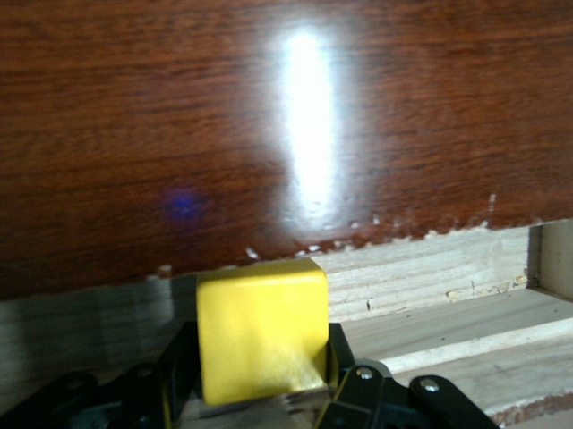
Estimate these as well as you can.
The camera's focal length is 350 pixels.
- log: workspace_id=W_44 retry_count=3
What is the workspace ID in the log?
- The workspace ID is W_44.
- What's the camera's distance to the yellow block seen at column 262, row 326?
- In this image, the depth of the yellow block seen at column 262, row 326 is roughly 5.1 in.
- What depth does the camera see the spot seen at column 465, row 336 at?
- The camera is separated from the spot seen at column 465, row 336 by 6.7 in.
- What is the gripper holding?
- It is holding a yellow block between its black fingers.
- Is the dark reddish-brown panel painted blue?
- No, it's reddish-brown wood grain.
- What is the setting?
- A wooden drawer or similar furniture.
